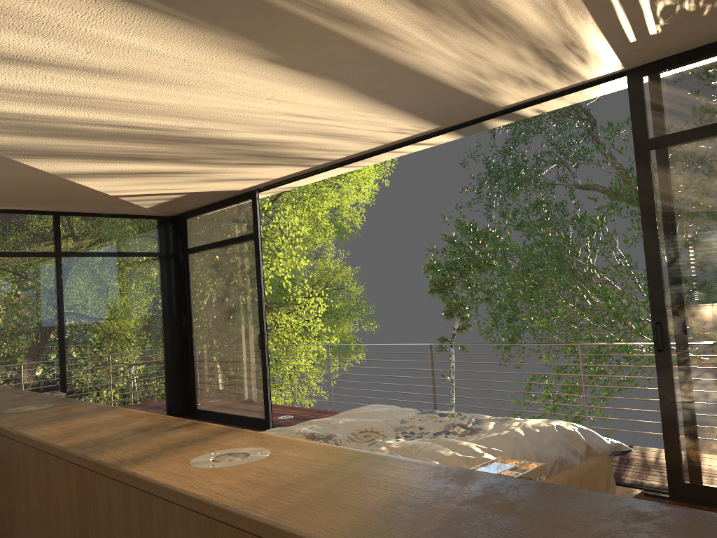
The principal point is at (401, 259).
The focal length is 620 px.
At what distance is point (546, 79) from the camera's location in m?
3.49

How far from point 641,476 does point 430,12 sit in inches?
126

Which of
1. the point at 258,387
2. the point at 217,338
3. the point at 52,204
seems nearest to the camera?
the point at 52,204

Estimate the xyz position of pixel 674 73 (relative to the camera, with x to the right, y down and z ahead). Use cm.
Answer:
(153, -104, 346)

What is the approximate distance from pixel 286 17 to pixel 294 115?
55.1 inches

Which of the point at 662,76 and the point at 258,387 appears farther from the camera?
the point at 258,387

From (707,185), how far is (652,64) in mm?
772

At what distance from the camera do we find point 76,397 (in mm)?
6795

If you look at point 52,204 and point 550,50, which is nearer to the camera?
point 550,50

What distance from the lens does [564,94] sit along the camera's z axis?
4.02 m

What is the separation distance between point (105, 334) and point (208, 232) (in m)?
1.63

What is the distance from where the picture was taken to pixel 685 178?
342cm

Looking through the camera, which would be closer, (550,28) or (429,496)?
(429,496)

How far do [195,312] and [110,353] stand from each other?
103 centimetres

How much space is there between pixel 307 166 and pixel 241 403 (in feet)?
9.43

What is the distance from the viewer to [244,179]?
548 centimetres

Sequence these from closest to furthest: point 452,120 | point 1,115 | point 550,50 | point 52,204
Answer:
point 1,115, point 550,50, point 452,120, point 52,204

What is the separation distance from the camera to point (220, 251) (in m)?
7.00

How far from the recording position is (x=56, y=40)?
1.70 metres

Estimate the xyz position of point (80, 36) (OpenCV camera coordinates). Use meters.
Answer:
(-0.88, -0.61, 1.70)

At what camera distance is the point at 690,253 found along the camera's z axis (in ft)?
11.2

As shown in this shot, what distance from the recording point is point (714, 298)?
10.9ft

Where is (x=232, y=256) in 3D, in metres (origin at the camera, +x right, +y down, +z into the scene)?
(-1.87, -0.03, 6.83)
